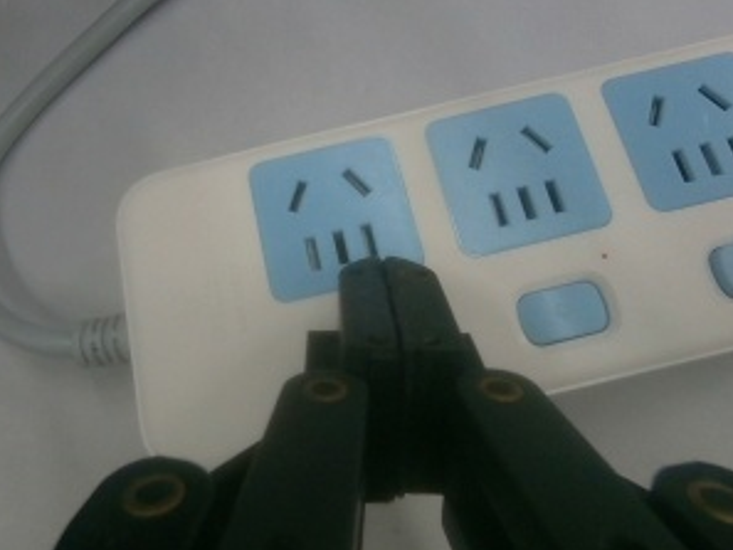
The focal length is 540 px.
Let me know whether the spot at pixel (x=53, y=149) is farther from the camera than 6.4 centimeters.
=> yes
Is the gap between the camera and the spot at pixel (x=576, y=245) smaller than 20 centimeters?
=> yes
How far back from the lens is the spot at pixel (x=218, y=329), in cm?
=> About 11.5 centimeters from the camera.
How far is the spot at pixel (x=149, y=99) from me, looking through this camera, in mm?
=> Approximately 163 millimeters.
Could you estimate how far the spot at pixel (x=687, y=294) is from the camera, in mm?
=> Close to 115 millimeters.
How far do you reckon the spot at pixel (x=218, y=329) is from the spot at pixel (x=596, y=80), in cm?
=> Around 10.5 centimeters, point to point.
